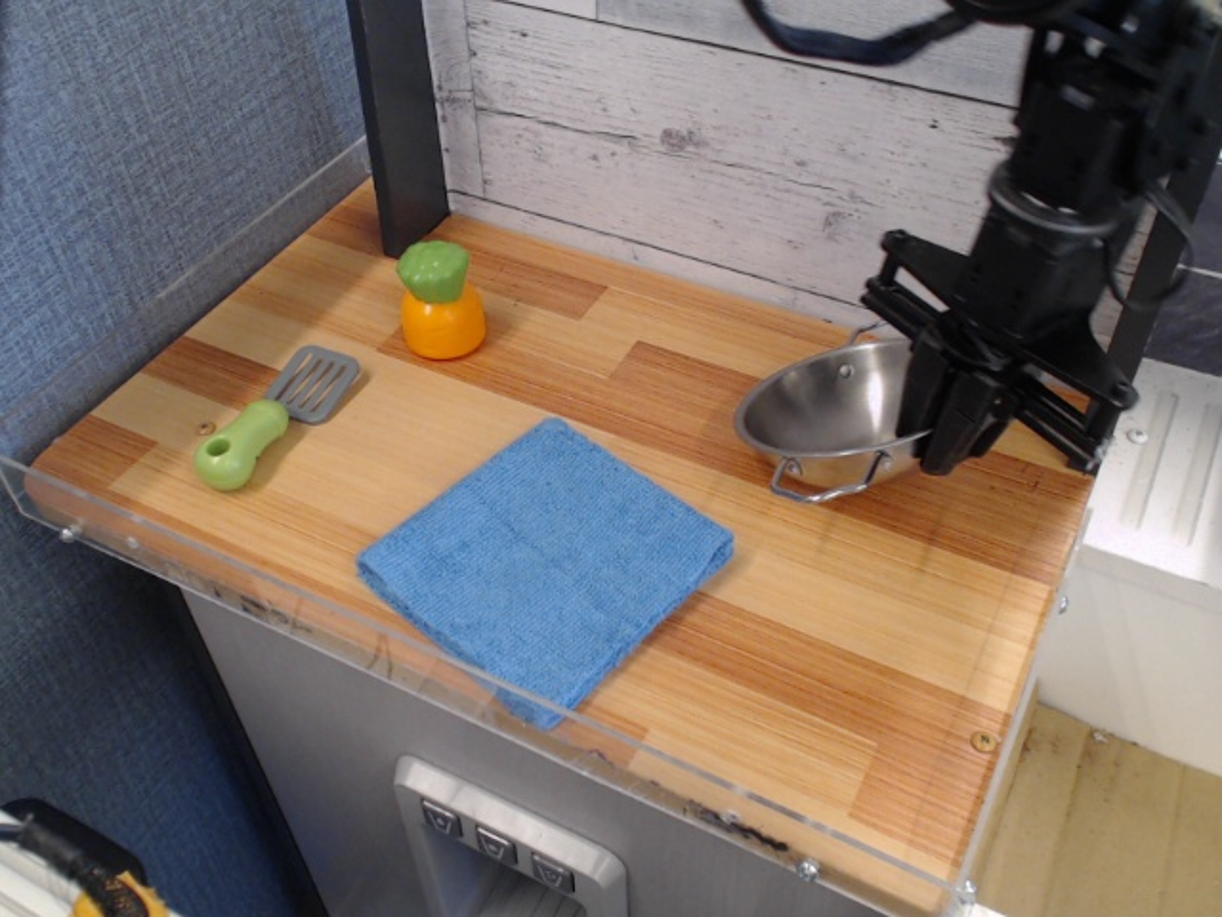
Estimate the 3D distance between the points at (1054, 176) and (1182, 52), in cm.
5.0
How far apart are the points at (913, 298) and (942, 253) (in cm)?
1.9
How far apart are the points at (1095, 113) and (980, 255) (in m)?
0.06
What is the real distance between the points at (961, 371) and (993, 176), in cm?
7.3
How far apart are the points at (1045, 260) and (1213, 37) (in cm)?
7.4
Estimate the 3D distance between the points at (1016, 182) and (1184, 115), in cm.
4.7
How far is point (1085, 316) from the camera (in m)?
0.39
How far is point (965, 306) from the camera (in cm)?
38.1
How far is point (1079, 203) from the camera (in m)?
0.34
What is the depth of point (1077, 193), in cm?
33.4
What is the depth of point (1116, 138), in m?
0.32
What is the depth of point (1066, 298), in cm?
37.2
